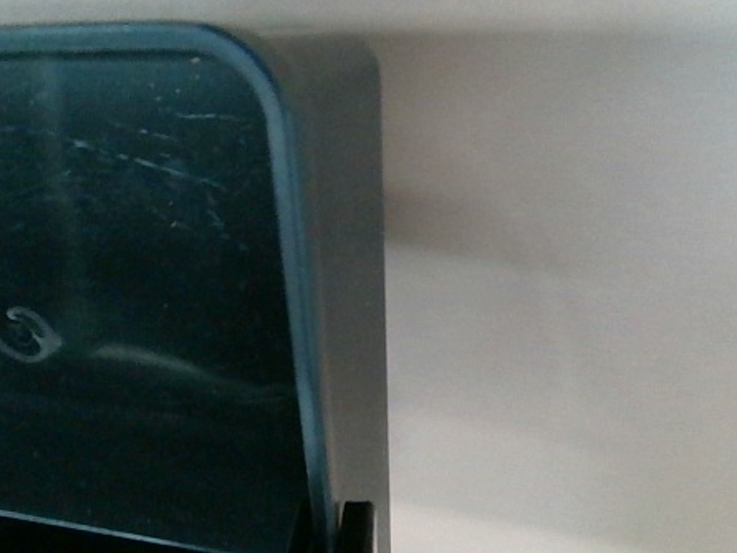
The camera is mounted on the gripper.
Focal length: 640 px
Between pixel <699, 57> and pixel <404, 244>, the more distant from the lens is pixel <404, 244>.
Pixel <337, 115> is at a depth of 14.1 cm.
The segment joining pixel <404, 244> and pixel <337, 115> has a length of 15.8 cm.
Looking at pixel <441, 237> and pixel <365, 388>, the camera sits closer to pixel <365, 388>.
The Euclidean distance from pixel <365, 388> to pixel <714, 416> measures 20.7 cm.
